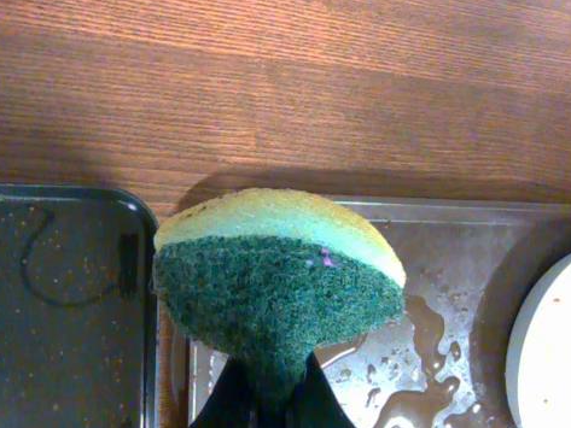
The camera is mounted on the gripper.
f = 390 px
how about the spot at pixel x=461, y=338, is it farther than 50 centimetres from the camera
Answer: Nope
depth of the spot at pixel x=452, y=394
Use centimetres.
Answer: 27.9 centimetres
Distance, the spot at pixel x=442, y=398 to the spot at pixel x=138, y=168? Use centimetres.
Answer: 25.5 centimetres
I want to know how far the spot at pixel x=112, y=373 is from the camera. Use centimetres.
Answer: 21.3 centimetres
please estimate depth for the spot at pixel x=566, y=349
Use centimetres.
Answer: 30.0 centimetres
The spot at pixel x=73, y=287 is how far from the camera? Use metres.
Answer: 0.205 metres
